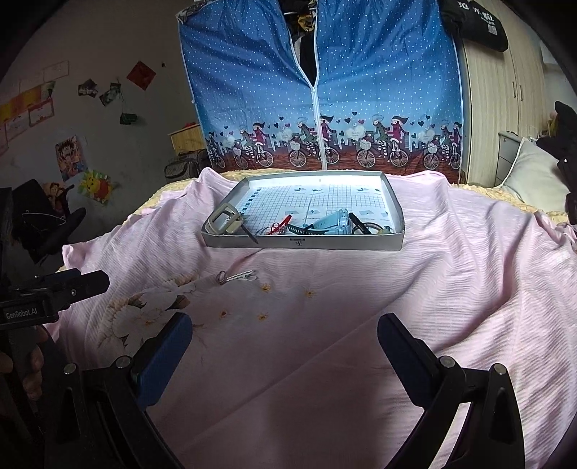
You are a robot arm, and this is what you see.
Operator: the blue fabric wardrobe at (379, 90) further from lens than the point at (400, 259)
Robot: yes
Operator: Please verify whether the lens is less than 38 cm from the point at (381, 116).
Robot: no
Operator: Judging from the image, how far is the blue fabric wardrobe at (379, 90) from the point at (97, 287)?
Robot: 1152 mm
